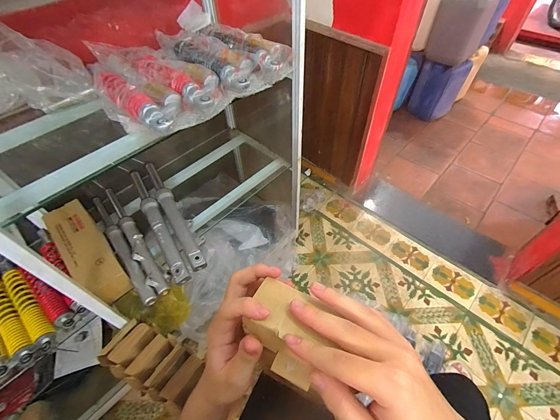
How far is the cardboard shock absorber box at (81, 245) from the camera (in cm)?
80.2
